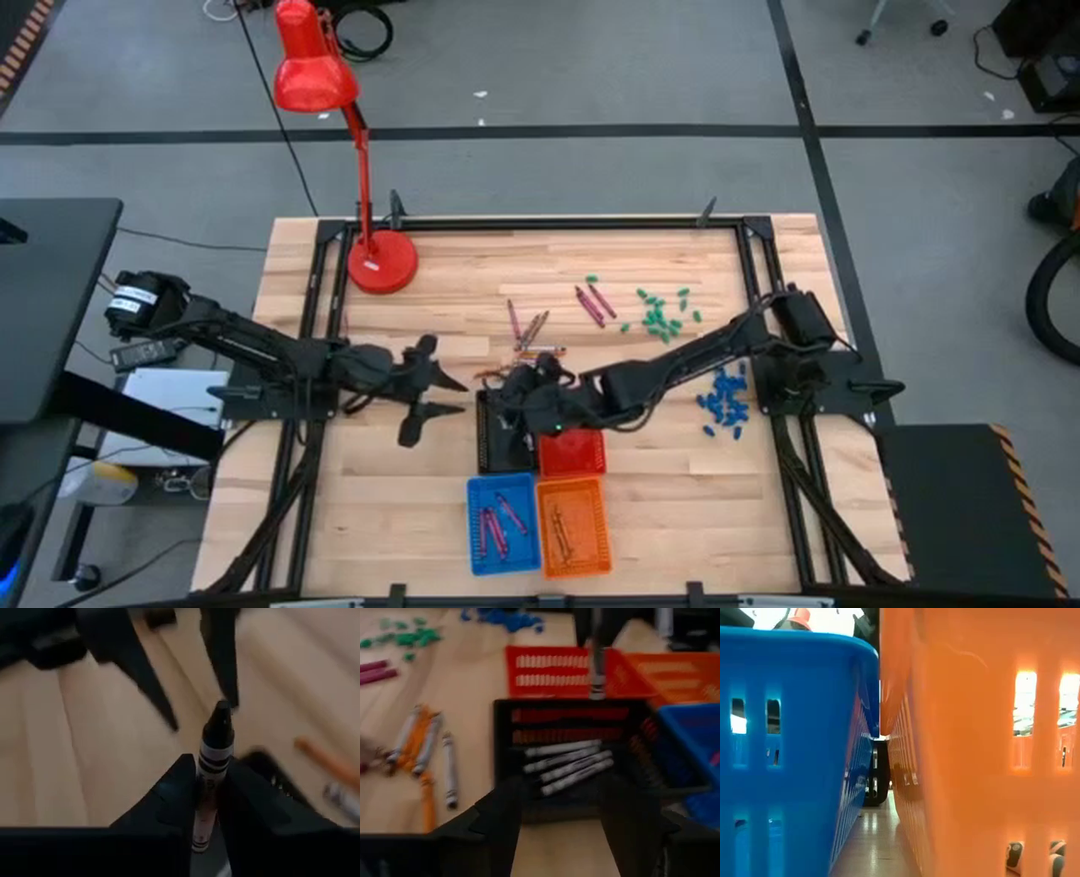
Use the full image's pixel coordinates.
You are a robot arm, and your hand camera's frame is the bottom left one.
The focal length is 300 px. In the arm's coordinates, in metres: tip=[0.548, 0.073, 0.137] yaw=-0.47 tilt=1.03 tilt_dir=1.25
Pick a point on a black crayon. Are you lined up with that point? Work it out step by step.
Black crayon: at (213, 759)
Where the gripper would land, going straight down: (238, 851)
Error right in the image ~ 0.005 m (measured in the arm's xy plane; from this camera angle, the point appears left of the landing spot)
Error up in the image ~ -0.012 m (measured in the arm's xy plane; from this camera angle, the point appears above the landing spot)
Image right, in the arm's axes = (cos(yaw), sin(yaw)) = (cos(-0.47), sin(-0.47)) = (0.892, -0.453)
Image up, in the arm's axes = (-sin(yaw), cos(yaw)) = (0.453, 0.892)
Move = error right * image right + error up * image up = 0.005 * (0.892, -0.453) + (-0.012) * (0.453, 0.892) = (-0.001, -0.013) m
Target = tip + move = (0.548, 0.073) + (-0.001, -0.013) = (0.547, 0.060) m
Distance to move = sqrt((-0.001)**2 + (-0.013)**2) = 0.013 m
Lined up (within 0.02 m)? 0.013 < 0.02, so yes
